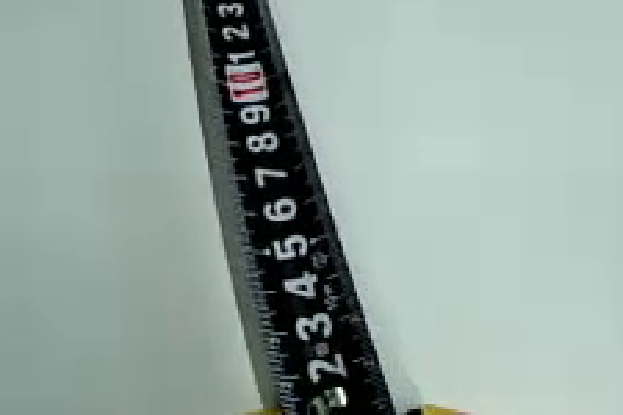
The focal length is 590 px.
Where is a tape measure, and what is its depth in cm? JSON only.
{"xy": [319, 372], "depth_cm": 11.8}
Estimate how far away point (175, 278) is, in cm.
14.5
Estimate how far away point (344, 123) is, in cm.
17.0
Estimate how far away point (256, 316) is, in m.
0.14
